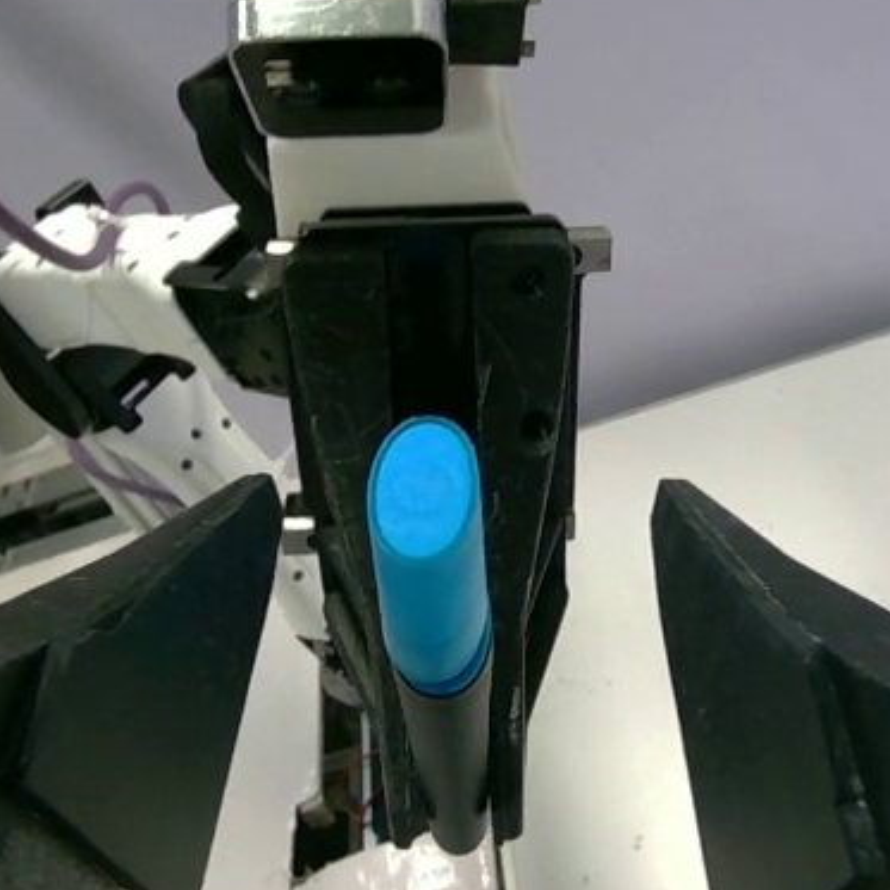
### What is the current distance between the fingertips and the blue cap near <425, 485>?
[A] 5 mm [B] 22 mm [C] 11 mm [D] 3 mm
B

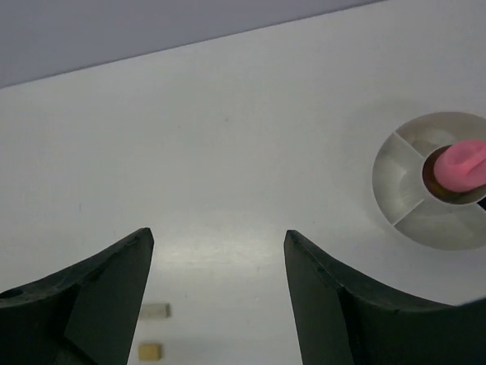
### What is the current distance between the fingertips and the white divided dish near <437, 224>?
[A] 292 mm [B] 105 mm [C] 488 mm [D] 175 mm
A

